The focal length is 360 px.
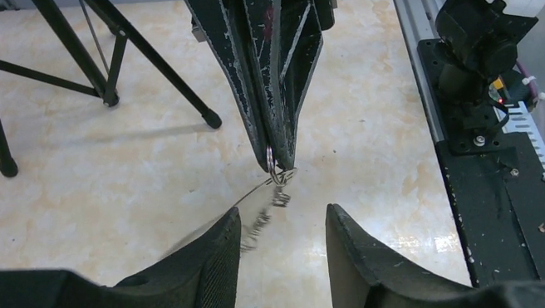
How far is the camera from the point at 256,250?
0.394 metres

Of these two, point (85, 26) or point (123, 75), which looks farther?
point (85, 26)

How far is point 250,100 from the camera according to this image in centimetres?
14.7

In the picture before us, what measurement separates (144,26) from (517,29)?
1.757 feet

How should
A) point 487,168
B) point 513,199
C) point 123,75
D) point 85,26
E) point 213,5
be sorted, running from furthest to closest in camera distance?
point 85,26 > point 123,75 > point 487,168 > point 513,199 > point 213,5

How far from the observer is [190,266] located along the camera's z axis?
3.26 inches

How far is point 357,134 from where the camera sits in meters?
0.465

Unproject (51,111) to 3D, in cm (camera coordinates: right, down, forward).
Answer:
(-31.7, -6.1, 52.6)

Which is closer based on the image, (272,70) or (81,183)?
(272,70)

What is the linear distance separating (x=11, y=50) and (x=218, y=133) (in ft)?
1.338

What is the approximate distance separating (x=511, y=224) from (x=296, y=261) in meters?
0.241

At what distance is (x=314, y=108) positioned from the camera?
19.41 inches

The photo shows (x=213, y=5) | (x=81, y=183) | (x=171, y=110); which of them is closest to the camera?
(x=213, y=5)

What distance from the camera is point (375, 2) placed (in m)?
0.601

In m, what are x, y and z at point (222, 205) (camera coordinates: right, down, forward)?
(-0.059, 0.061, 0.426)

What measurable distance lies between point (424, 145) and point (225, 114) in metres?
0.265

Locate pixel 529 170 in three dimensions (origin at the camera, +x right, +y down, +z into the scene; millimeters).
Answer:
(305, 20, 411)

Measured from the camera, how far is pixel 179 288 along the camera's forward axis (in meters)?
0.065

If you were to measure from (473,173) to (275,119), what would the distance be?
364mm

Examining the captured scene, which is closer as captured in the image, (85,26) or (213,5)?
(213,5)

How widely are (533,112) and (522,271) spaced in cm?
22.1

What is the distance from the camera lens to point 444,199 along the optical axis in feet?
1.336

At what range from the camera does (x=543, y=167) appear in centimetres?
41.3
